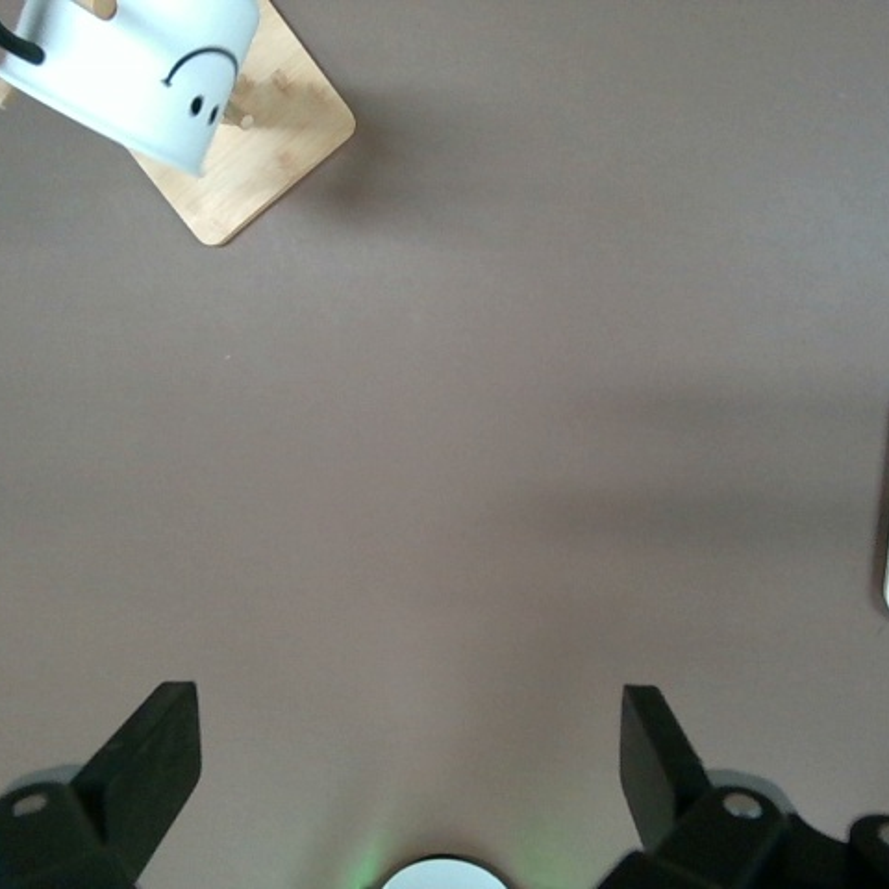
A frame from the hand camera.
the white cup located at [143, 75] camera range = 29 cm
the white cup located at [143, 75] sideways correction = left 12 cm
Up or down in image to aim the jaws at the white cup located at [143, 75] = up
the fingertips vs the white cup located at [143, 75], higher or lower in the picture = lower
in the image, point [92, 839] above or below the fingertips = below
